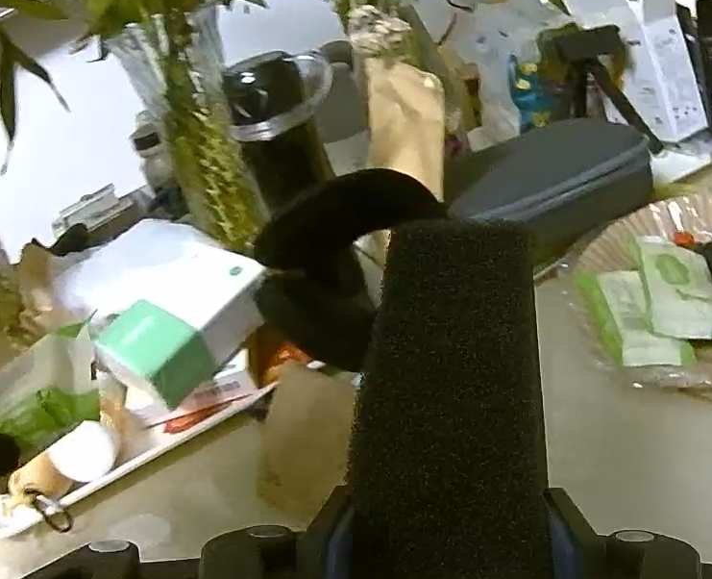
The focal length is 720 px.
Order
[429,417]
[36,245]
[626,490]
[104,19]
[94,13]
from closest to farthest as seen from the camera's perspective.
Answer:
[429,417]
[626,490]
[94,13]
[104,19]
[36,245]

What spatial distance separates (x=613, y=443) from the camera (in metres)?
0.429

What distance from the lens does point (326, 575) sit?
0.087m

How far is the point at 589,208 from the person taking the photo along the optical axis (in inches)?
22.87

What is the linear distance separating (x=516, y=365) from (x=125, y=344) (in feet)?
1.517

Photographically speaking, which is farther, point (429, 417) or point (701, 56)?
point (701, 56)

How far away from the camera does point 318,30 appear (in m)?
1.211

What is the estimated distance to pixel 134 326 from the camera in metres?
0.566

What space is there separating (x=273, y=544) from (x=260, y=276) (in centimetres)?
49.5

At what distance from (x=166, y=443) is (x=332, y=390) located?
0.581 feet

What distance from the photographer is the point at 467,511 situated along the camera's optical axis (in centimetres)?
10.9

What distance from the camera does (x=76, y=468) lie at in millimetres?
522

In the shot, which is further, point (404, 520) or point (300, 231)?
point (300, 231)

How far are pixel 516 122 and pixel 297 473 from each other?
1.646ft

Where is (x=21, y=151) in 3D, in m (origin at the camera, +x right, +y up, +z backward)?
(-0.569, 0.235, -1.111)

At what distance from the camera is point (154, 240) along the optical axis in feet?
2.316

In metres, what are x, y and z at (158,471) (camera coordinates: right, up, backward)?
(-0.160, -0.141, -0.545)

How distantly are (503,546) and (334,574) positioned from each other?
28mm

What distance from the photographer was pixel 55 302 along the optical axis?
0.663m

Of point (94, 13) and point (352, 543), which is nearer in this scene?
point (352, 543)

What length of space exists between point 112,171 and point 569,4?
0.770 m

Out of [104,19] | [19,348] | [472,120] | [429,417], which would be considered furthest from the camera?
[472,120]

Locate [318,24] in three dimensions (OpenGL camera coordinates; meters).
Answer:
(-0.074, 0.464, -1.208)
